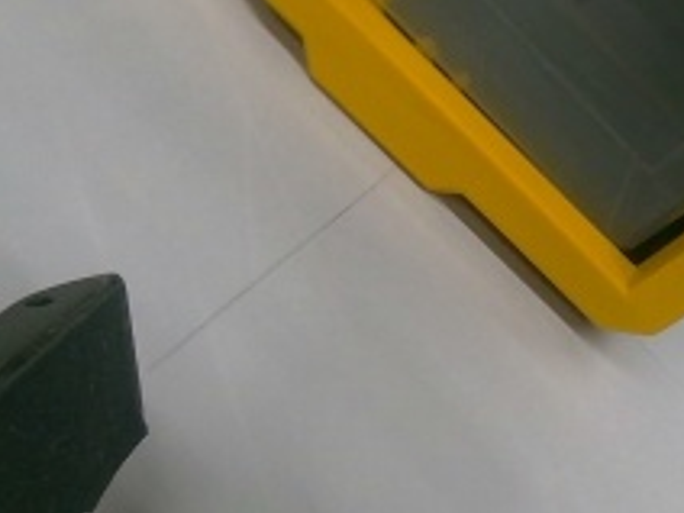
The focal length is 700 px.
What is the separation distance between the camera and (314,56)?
208 millimetres

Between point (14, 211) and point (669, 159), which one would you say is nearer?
point (14, 211)

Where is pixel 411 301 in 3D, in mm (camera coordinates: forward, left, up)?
(181, -18, -12)

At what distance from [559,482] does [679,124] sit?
98mm

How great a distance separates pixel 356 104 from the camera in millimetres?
208

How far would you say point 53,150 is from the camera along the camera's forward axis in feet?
0.497

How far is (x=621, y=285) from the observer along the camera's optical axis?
0.192m

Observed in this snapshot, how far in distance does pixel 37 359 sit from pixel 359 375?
94mm

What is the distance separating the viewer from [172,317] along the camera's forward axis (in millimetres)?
143

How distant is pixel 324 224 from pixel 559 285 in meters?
0.074

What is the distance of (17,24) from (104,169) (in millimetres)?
41

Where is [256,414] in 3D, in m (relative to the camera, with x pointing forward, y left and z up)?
(0.140, 0.016, -0.031)

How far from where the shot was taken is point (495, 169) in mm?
195

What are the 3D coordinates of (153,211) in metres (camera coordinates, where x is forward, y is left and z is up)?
(0.155, 0.039, 0.009)

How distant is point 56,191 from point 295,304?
2.11 inches

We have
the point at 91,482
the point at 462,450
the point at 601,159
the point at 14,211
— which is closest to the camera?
the point at 91,482

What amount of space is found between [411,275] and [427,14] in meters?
0.074

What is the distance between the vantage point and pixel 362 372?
0.524ft

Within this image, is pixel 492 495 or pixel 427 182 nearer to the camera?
pixel 492 495

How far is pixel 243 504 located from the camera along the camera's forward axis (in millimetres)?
128

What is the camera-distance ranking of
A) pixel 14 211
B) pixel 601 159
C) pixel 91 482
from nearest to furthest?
pixel 91 482, pixel 14 211, pixel 601 159

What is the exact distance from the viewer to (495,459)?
165mm

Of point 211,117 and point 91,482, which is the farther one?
point 211,117
